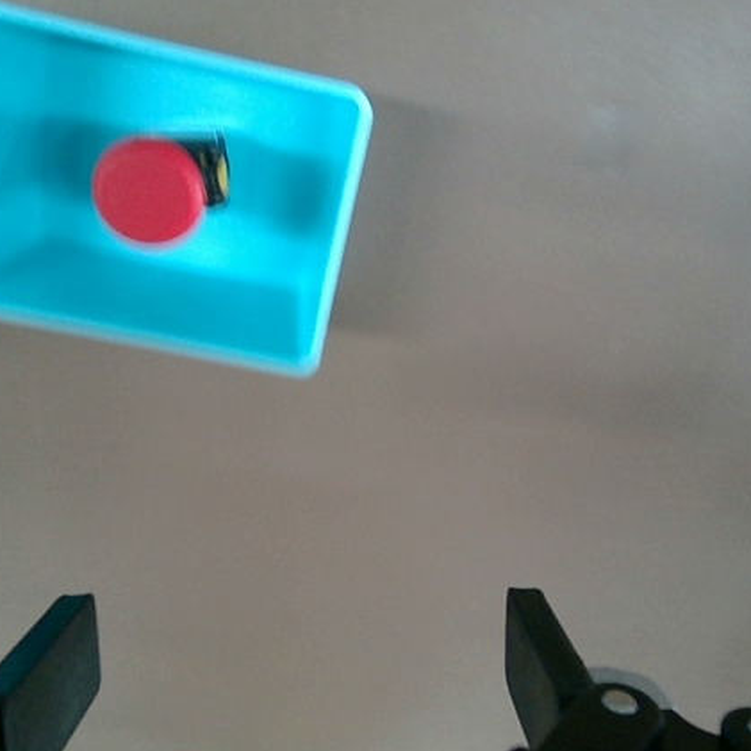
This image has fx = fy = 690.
Determine the axial distance between the fingertips and the red button.
7.7 cm
Left or right: where is the red button relative to the jaws?
left
Is moving up or moving down in the wrist cam view what aims the gripper at the red button?
up
